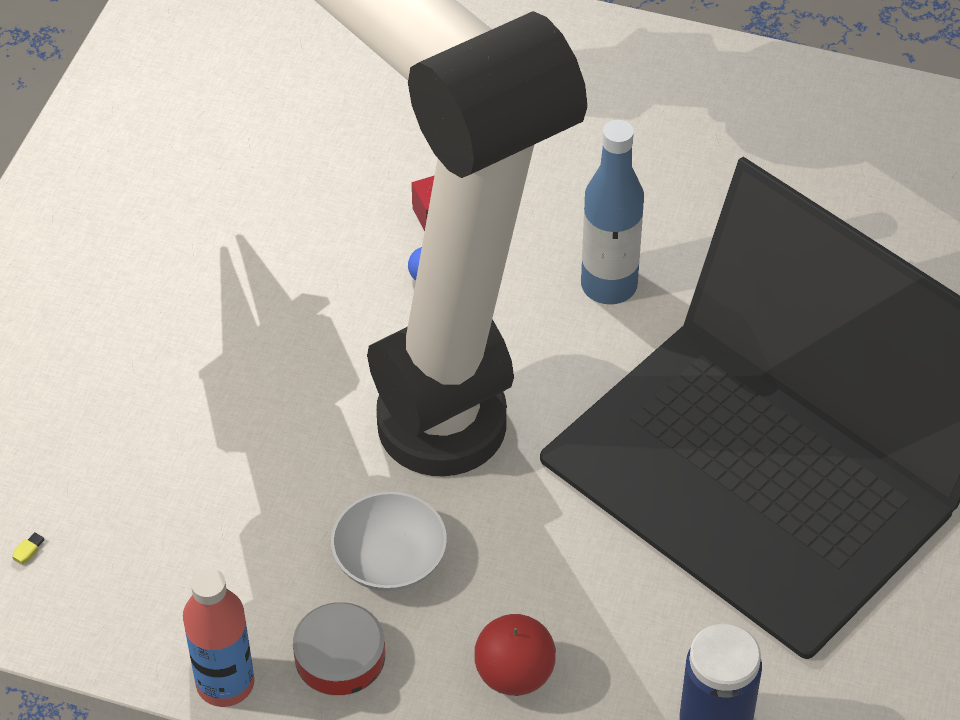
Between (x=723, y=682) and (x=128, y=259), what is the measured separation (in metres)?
0.84

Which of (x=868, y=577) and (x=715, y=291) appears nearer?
(x=868, y=577)

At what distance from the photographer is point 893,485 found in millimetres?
2336

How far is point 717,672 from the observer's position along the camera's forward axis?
2.08m

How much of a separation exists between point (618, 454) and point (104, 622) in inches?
20.77

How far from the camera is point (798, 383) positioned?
2390mm

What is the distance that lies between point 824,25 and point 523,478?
1490mm

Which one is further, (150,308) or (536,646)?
(150,308)

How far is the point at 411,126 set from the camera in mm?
2656

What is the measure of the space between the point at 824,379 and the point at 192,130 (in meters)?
0.77

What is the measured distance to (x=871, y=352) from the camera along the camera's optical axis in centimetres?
231.4

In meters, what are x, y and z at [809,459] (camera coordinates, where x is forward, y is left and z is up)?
(2.355, -0.326, -0.098)

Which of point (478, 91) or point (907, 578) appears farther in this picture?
point (907, 578)

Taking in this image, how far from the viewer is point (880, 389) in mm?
2323

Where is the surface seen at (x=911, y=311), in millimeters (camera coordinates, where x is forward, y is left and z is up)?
(2263, -410, 46)

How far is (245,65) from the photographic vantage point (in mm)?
2717

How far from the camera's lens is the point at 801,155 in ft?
8.62
